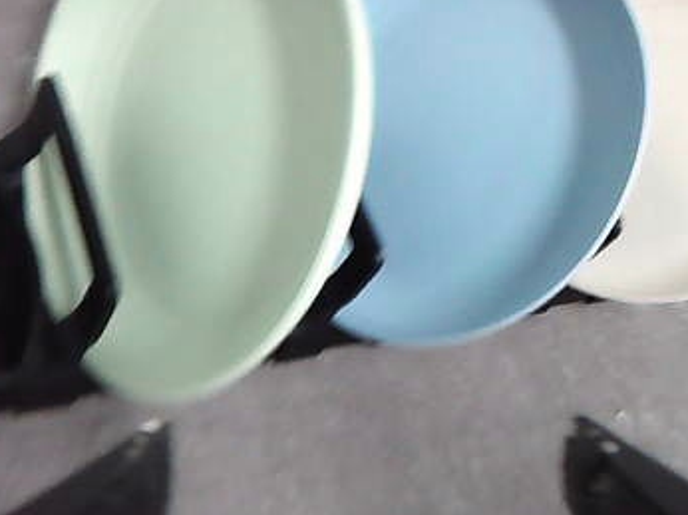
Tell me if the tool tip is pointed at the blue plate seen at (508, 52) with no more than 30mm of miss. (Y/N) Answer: N
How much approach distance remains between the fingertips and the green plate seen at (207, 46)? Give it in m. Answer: It's 0.258m.
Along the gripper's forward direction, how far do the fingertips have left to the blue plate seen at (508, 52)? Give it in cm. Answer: 31.7cm or so.
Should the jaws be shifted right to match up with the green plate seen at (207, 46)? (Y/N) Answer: N
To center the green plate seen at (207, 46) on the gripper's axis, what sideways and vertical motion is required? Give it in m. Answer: You'd move 0.066m left and 0.028m up.
